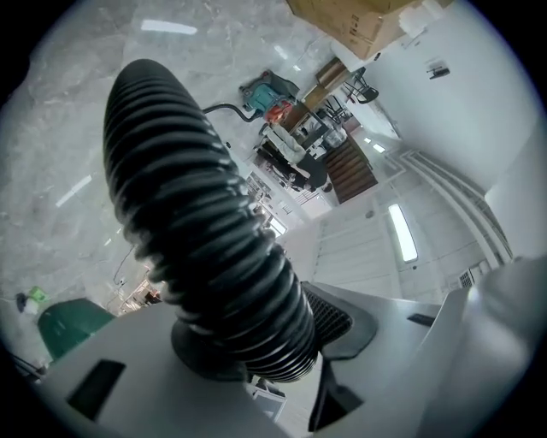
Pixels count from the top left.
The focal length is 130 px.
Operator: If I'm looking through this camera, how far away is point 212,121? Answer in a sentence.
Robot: Judging by eye, point 212,121 is 100 centimetres from the camera.
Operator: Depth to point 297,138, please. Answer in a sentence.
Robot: Along the camera's viewing axis, point 297,138 is 273 centimetres out.
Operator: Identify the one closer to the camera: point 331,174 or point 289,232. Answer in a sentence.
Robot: Between point 331,174 and point 289,232, the one closer to the camera is point 331,174.
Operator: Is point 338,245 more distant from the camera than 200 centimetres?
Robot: Yep
